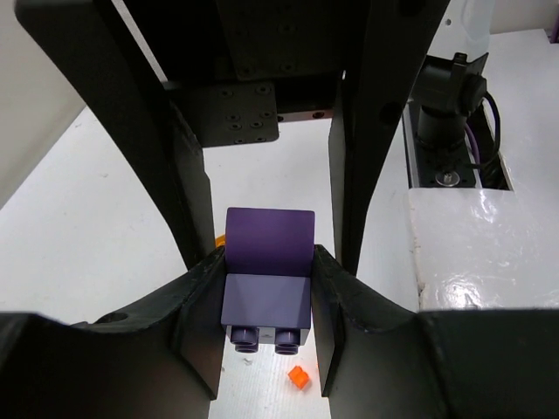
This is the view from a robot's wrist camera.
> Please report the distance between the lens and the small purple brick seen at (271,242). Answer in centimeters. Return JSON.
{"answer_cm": 12.4}
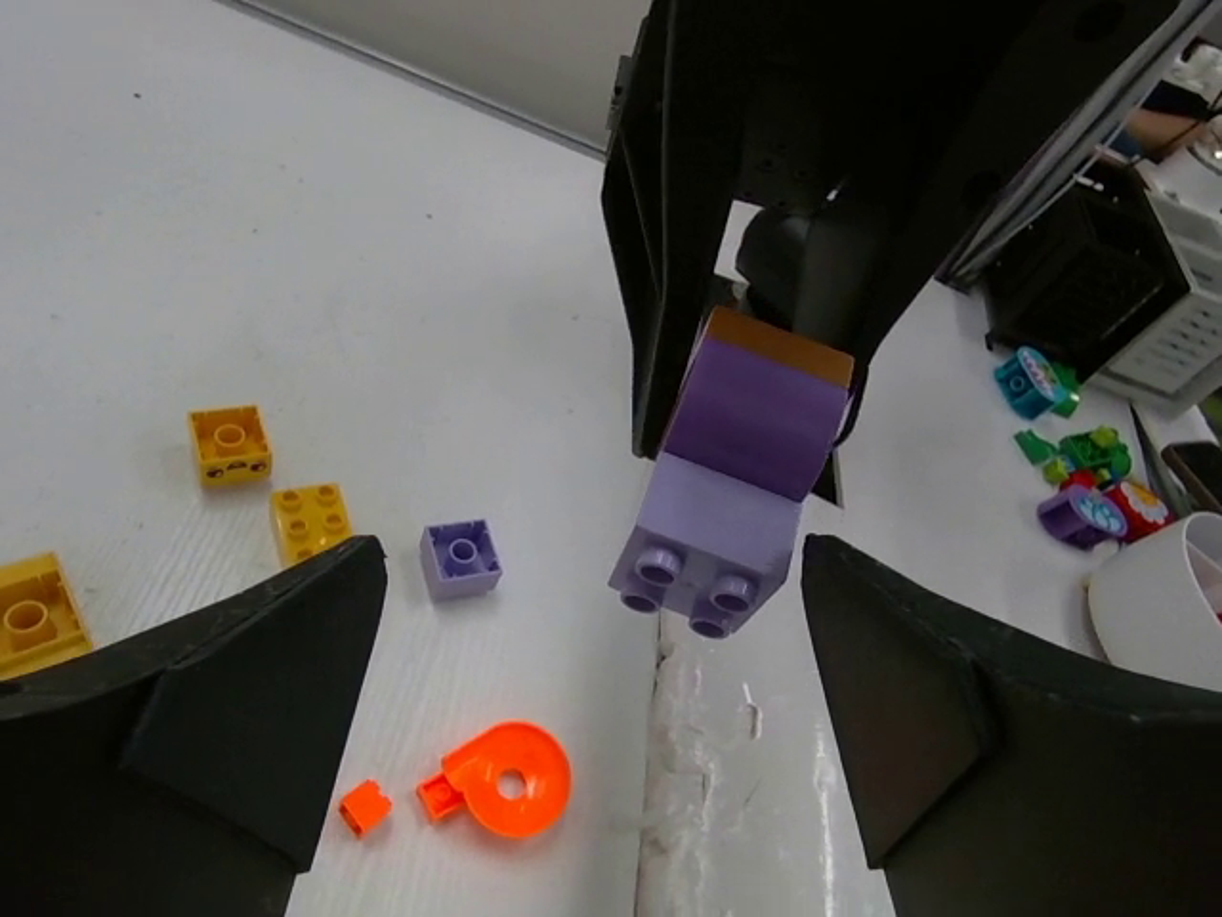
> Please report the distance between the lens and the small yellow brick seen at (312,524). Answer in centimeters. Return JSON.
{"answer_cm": 35.0}
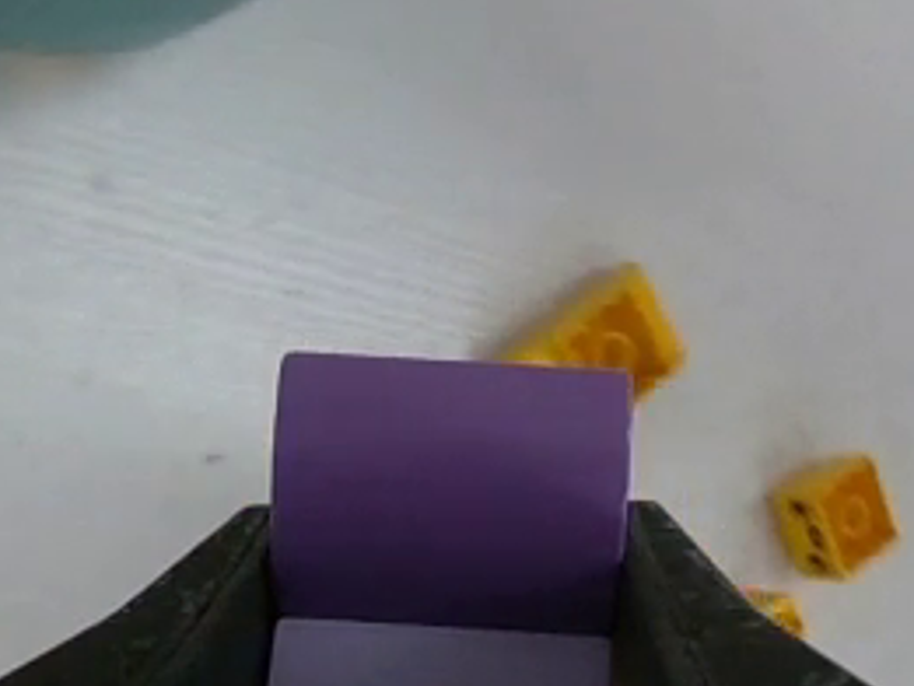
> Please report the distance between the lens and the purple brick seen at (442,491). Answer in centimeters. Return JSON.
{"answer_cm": 12.5}
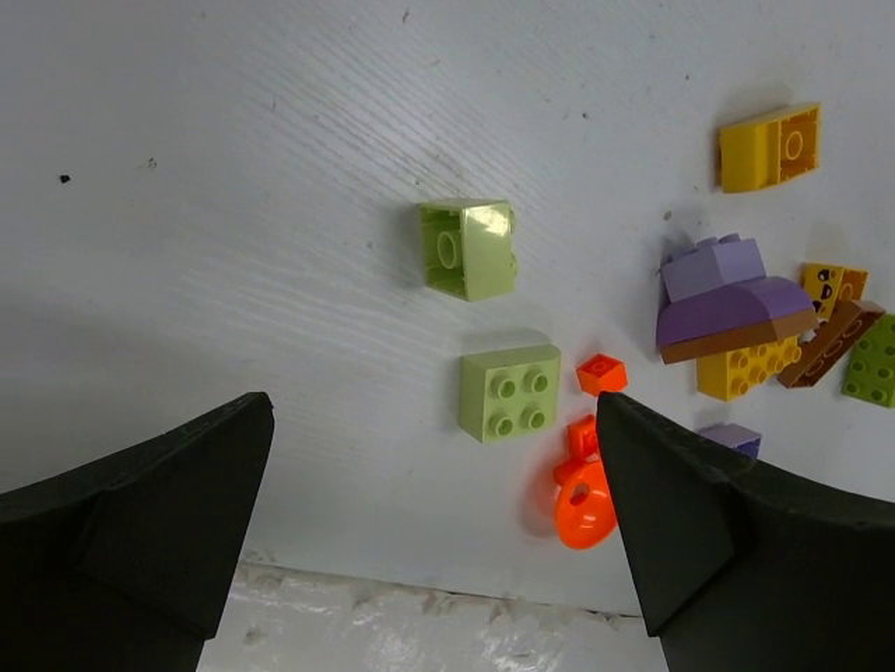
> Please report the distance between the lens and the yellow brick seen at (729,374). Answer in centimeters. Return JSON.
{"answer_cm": 29.1}
